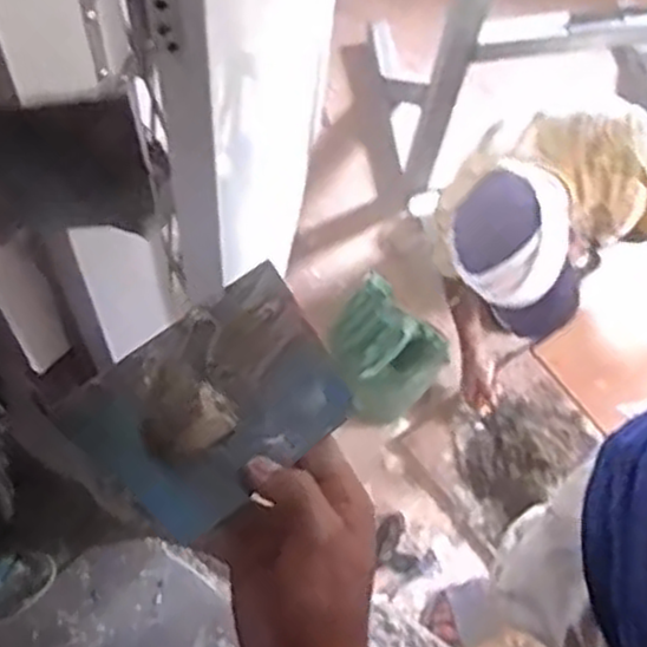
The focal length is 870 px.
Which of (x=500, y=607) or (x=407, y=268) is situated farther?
(x=407, y=268)

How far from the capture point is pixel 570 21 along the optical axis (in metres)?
1.705

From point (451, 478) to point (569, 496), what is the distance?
31.55 inches

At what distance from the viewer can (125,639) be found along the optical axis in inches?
55.58

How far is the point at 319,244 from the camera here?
206.2 centimetres

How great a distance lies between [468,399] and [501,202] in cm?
61.9

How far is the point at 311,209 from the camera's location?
2133mm

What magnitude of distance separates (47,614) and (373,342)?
0.742 m

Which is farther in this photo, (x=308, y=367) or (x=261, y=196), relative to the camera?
(x=261, y=196)

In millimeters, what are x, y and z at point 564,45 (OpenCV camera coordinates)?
(443, -512, 1716)

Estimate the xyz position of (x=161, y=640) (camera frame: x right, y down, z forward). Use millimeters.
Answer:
(-272, 534, 1419)

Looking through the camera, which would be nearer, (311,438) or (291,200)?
(311,438)

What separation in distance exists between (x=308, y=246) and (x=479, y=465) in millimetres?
643

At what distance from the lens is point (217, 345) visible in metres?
0.475

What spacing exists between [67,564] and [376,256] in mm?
1017

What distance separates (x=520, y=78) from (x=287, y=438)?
6.645ft

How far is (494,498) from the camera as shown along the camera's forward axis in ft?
5.947

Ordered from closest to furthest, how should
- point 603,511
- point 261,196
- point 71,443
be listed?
point 603,511, point 71,443, point 261,196

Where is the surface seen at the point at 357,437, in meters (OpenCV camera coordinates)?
(0.070, 0.242, 1.844)

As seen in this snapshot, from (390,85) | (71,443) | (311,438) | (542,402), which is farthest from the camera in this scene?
(390,85)

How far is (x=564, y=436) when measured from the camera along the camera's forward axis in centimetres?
183.8

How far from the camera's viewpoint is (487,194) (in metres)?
1.397

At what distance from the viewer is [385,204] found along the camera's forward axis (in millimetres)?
2093
